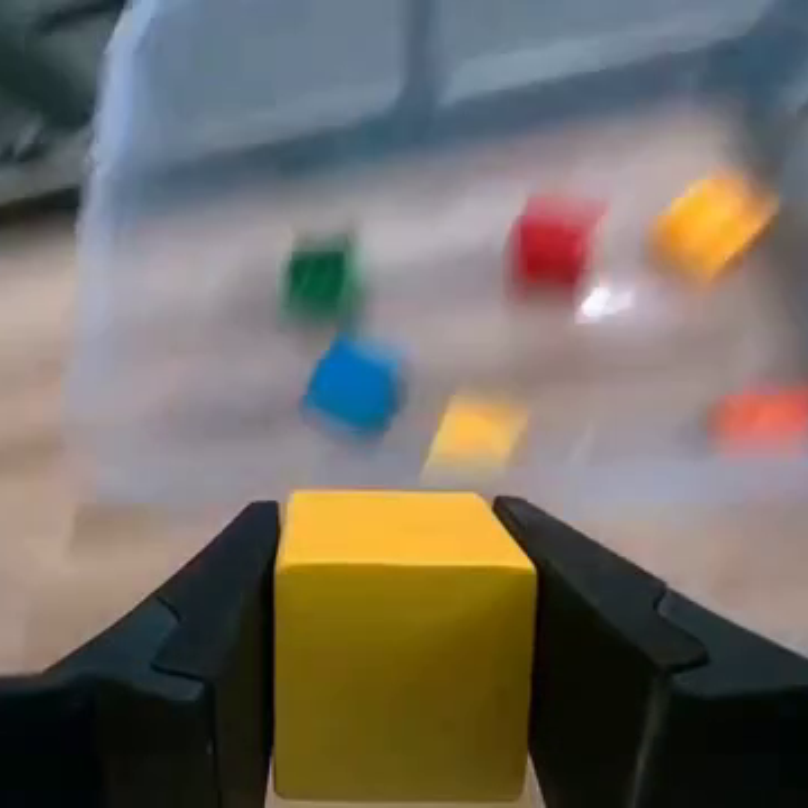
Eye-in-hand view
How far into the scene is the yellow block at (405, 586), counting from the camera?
0.082 m

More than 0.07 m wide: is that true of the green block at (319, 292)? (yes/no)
No

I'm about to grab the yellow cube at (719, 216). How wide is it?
0.036 m

